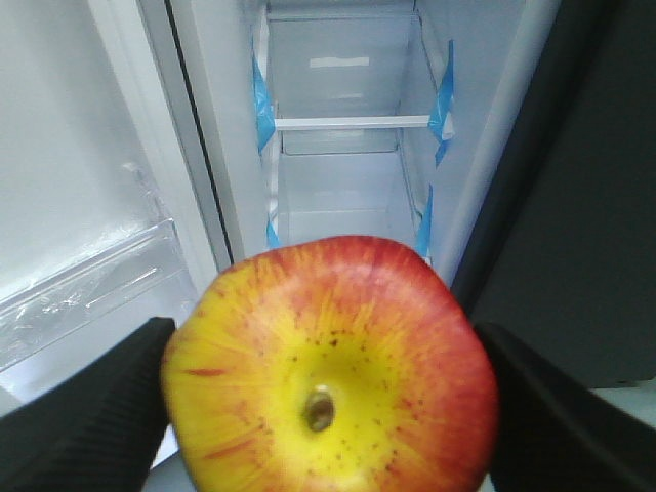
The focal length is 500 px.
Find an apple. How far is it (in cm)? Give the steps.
Position in the image: (326, 368)
Edges: (162, 363), (489, 363)
Size in the image = 489 − 162 = 327 px
Actual size ≈ 6.3 cm
Depth = focal length × actual size ÷ size in the image = 500 × 6.3 ÷ 327 = 9.6 cm
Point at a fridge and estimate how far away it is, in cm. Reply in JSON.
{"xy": [182, 138], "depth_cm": 50.6}
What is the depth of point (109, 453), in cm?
8.3
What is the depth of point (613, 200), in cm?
61.8
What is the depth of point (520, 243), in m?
0.684
